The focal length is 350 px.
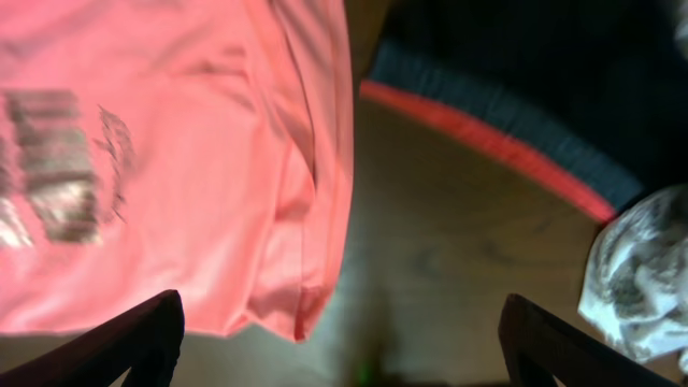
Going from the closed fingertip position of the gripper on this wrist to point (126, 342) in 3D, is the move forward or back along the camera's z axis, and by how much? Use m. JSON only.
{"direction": "back", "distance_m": 0.024}

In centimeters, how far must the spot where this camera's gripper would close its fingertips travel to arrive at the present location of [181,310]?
4.4

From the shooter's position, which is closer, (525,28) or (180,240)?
(525,28)

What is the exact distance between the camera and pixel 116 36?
0.988 ft

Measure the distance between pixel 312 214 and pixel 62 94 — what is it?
0.836 feet

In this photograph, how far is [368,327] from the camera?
400 mm

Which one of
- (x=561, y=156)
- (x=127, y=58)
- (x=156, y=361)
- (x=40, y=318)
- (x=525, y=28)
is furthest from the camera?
(x=40, y=318)

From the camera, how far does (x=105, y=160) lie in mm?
336

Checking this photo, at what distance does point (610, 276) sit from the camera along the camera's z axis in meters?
0.357

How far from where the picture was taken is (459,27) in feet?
0.924

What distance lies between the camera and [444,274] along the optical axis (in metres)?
0.379

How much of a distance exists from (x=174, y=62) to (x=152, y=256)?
200 mm

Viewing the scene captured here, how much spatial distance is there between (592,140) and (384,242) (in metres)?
0.219

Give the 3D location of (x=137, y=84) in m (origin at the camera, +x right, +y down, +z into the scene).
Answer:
(-0.185, -0.097, 0.314)

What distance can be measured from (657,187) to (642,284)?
9.6 cm

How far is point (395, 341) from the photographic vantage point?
1.334 feet

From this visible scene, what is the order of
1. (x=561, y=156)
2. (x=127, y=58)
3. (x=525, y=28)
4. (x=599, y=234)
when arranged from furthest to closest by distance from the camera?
(x=599, y=234)
(x=561, y=156)
(x=127, y=58)
(x=525, y=28)

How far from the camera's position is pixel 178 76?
0.312 meters

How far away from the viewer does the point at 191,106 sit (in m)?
0.320

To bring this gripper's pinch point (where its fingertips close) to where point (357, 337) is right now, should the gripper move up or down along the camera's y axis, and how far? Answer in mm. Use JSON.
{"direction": "down", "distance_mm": 134}

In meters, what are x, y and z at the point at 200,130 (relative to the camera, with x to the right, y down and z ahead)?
(-0.132, -0.057, 0.328)

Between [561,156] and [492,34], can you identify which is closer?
[492,34]

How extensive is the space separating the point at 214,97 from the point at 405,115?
17.7cm

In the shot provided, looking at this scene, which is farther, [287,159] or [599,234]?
[599,234]

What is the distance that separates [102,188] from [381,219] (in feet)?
0.919

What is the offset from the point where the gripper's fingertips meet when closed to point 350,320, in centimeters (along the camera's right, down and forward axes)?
(1.2, 11.2, 30.2)

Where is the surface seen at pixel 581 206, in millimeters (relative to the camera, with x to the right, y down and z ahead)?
(245, 16, 352)
